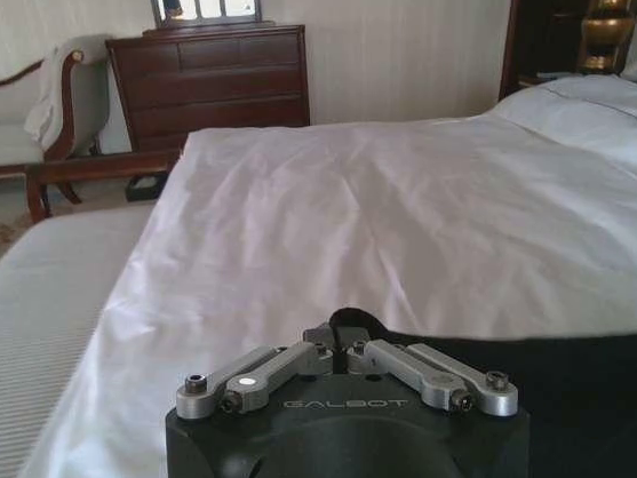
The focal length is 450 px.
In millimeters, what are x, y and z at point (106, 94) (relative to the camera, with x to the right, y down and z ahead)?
(-1354, -926, 2817)

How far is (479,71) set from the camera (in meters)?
3.335

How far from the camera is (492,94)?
3429 mm

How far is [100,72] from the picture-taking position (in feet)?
8.569

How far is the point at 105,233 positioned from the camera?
1.222 meters

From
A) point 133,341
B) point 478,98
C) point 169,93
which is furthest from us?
point 478,98

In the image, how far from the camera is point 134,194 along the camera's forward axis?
104.49 inches

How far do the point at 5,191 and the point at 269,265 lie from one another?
9.447 ft

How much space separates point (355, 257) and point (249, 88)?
2.293 metres

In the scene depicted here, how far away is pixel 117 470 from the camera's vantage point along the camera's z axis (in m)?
0.395

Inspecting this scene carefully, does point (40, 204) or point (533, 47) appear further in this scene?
point (533, 47)

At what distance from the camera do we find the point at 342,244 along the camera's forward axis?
73.0 centimetres

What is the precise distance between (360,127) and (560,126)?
0.554 meters

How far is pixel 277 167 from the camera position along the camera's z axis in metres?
1.083

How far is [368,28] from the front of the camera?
309.1cm

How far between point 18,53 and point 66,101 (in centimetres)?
87.5

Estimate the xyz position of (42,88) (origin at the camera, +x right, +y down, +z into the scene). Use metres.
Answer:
(-1.591, -0.868, 2.524)

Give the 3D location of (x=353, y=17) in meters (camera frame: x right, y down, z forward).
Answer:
(0.241, -1.513, 3.047)

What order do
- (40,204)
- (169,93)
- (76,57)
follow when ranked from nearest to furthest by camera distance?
1. (40,204)
2. (76,57)
3. (169,93)

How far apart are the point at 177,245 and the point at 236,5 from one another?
2.610 metres

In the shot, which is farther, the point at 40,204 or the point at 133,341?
the point at 40,204

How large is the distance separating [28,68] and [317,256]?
3.030 m

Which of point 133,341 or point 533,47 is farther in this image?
point 533,47
